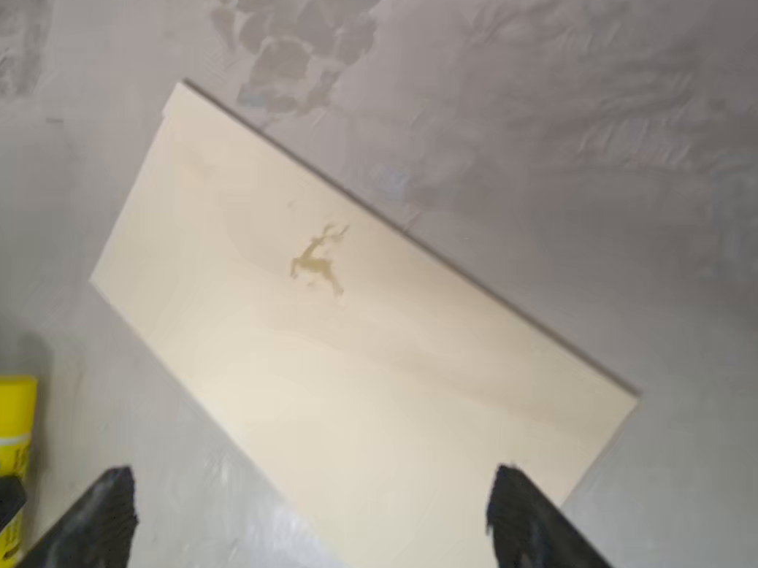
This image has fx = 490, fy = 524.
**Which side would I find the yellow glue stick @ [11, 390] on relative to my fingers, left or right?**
left

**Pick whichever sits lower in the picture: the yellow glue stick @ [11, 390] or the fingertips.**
the fingertips

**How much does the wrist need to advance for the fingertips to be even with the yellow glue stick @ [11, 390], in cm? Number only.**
12.8

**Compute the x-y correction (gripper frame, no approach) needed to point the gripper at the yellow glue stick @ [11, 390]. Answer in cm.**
left 15.1, down 9.7

